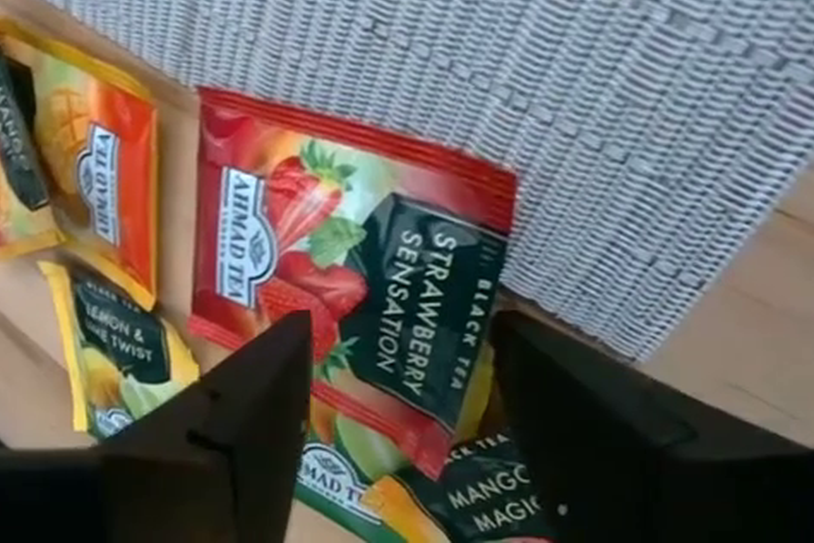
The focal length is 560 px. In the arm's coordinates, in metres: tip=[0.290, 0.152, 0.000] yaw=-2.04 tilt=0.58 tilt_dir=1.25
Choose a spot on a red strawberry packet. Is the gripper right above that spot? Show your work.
Red strawberry packet: at (352, 293)
Going straight down, the gripper lands at: (420, 325)
Offset right in the picture ≈ -0.016 m
Offset up in the picture ≈ 0.003 m
Picture right, in the arm's axes = (cos(yaw), sin(yaw)) = (cos(-2.04), sin(-2.04)) = (-0.452, -0.892)
Picture up, in the arm's axes = (-sin(yaw), cos(yaw)) = (0.892, -0.452)
Move = offset right × picture right + offset up × picture up = -0.016 × (-0.452, -0.892) + 0.003 × (0.892, -0.452) = (0.010, 0.013) m
New position = tip + move = (0.290, 0.152) + (0.010, 0.013) = (0.300, 0.165) m
Length of the move = √(0.010² + 0.013²) = 0.016 m
Lined up (within 0.02 m)? 0.016 < 0.02, so yes
